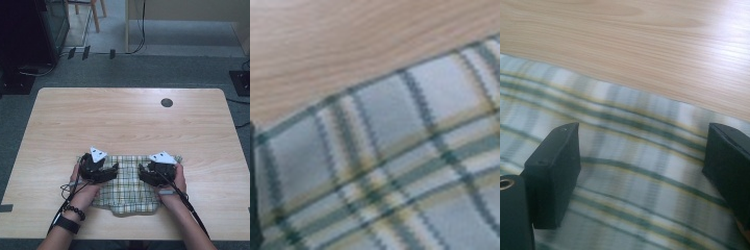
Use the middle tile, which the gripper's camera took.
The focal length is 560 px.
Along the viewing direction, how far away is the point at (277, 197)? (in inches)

Approximately 4.1 inches.

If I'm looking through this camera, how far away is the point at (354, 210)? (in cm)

Approximately 10.8 centimeters.

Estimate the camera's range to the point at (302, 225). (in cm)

Approximately 10.7 centimeters.

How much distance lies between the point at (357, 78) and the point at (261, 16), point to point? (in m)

Approximately 0.030 meters.

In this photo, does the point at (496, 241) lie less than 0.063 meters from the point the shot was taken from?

Nope.

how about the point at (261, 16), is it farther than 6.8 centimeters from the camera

Yep.

